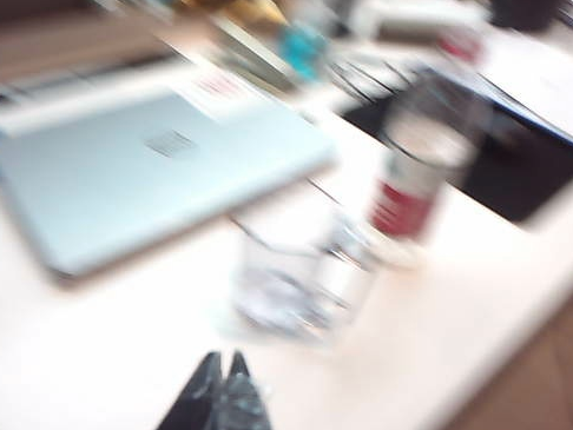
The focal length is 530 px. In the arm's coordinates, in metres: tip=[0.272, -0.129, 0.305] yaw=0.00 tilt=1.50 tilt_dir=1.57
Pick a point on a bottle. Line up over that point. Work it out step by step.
Bottle: pixel (433, 131)
Going straight down, the gripper lands: below the image
Error right in the image ≈ 0.134 m
Error up in the image ≈ 0.303 m
Image right, in the arm's axes = (cos(yaw), sin(yaw)) = (cos(0.00), sin(0.00)) = (1.000, 0.000)
Image up, in the arm's axes = (-sin(yaw), cos(yaw)) = (0.000, 1.000)
Move = error right × image right + error up × image up = 0.134 × (1.000, 0.000) + 0.303 × (0.000, 1.000) = (0.134, 0.303) m
Target = tip + move = (0.272, -0.129) + (0.134, 0.303) = (0.406, 0.174) m
Length of the move = √(0.134² + 0.303²) = 0.331 m
Lined up to begin with (within 0.02 m)? 0.331 ≥ 0.02, so no
